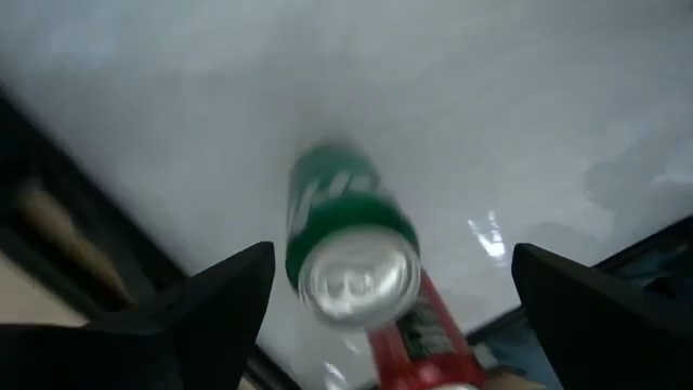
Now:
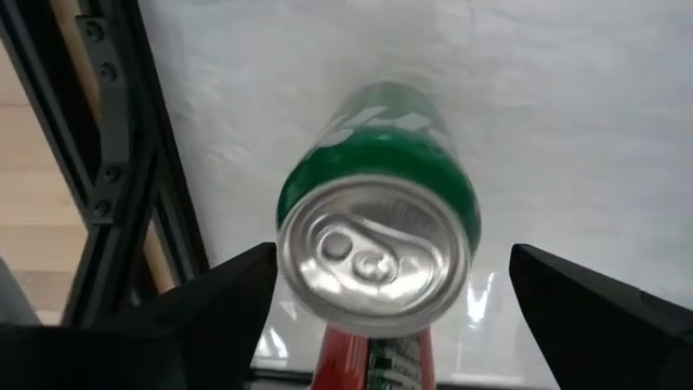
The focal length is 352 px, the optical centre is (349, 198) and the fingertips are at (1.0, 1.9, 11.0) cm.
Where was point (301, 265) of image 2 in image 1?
[323, 310]
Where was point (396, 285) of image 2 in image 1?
[380, 285]
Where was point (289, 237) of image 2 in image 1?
[307, 296]
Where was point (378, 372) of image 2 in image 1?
[415, 341]
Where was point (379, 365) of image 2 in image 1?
[413, 337]
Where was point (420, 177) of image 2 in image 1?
[361, 219]
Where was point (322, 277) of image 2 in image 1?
[337, 308]
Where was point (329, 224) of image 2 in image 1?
[324, 274]
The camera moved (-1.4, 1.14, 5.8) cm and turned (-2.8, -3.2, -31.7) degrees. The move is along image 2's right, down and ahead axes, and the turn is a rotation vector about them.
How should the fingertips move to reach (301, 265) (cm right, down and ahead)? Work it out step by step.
Match in image 1: (323, 310)
Lens distortion: small
Corrected for the turn = (323, 310) rotated by (2.8, 3.2, 31.7) degrees = (293, 267)
Parallax in x = 293 - 301 = -8 px, too small to triangulate
Depth by eye ≈ 10.2 cm
Right of the camera = (x - centre x) × depth / focal length = (301 - 349) × 10.2 / 352 = -1.4 cm
Down from the camera = (y - centre y) × depth / focal length = (265 - 198) × 10.2 / 352 = 1.9 cm
Offset = (right, down, depth) - fingertips = (-1.4, 1.9, 10.2) - (1.0, 1.9, 11.0) = (-2.4, 0.0, -0.8) cm
If I closed now, would that point be between the fingertips? maybe
